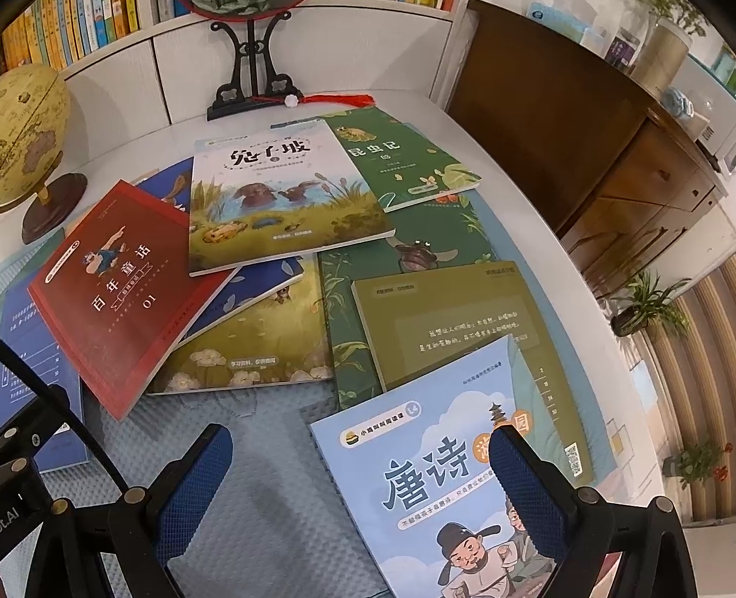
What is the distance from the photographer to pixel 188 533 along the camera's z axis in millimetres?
59

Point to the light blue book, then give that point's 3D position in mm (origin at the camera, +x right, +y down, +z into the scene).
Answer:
(435, 492), at (45, 123, 171)

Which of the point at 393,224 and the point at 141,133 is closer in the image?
the point at 393,224

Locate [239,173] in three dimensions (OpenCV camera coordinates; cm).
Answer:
(-12.7, -13.0, 28.2)

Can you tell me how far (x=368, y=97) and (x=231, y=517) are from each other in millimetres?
579

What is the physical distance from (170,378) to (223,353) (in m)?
0.04

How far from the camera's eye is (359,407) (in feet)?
0.62

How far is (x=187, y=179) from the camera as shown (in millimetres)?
276

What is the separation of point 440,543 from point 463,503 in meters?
0.03

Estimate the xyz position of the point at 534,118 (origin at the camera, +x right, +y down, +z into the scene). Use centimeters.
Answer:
(25.2, -28.4, 37.5)

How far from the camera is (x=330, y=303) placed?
9.10 inches

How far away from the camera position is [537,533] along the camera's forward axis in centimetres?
5.9

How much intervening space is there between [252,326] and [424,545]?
0.19m

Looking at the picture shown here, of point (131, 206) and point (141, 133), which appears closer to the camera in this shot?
point (131, 206)

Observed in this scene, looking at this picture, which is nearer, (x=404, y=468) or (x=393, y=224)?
(x=404, y=468)

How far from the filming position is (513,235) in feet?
1.08

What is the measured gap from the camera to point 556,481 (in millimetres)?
64

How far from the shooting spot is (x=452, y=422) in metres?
0.19
